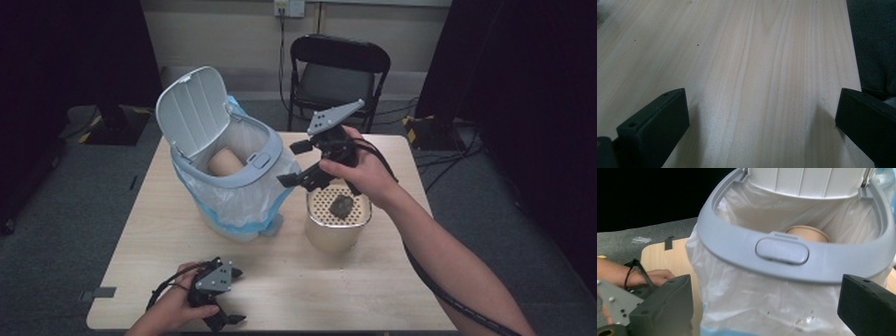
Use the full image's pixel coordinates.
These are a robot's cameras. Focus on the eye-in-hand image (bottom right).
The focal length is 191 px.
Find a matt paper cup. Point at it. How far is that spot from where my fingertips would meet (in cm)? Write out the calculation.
Where the fingertips would meet: pixel (763, 283), depth ~ 11.2 cm
Matt paper cup: pixel (807, 234), depth ~ 29.0 cm
Ahead = object depth - fingertip depth = 29.0 - 11.2 = 17.8 cm
Right of the fingertips ~ 8.0 cm
Down from the fingertips ~ -6.6 cm
Total distance = sqrt(ahead**2 + right**2 + down**2) = sqrt(17.8**2 + 8.0**2 + (-6.6)**2) = 20.6 cm
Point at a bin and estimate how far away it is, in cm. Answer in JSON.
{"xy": [795, 262], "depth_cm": 14.3}
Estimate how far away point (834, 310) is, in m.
0.144
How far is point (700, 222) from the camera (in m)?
0.184
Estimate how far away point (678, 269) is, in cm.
47.6
